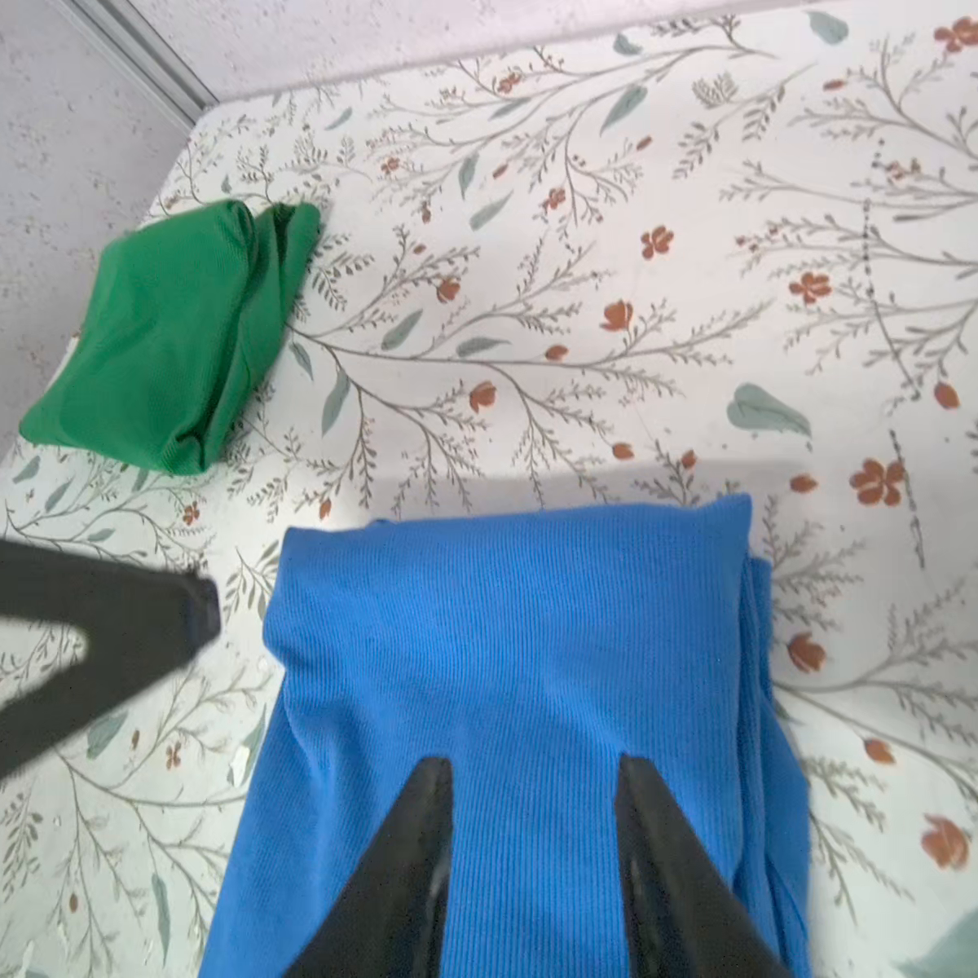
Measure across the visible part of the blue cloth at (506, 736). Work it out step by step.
True size ≈ 19.3 cm
Endpoints: (266, 736), (784, 736)
Size in the image = 784 − 266 = 518 px
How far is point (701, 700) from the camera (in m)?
0.16
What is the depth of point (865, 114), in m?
0.24
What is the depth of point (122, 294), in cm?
35.2
